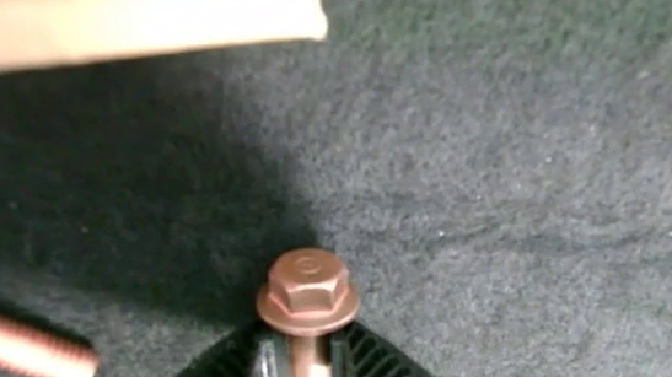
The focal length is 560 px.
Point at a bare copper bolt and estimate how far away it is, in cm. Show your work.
Position in the image: (9, 345)
Endpoints: (20, 375), (37, 330)
Size in pixels = sqrt((37 - 20)^2 + (375 - 330)^2) = 48 px
True size: about 1.0 cm
Distance from the camera = focal length * true size / size in pixels = 560 * 1.0 / 48 = 11.7 cm
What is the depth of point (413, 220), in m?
0.130
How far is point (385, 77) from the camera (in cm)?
11.5
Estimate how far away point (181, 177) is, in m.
0.117
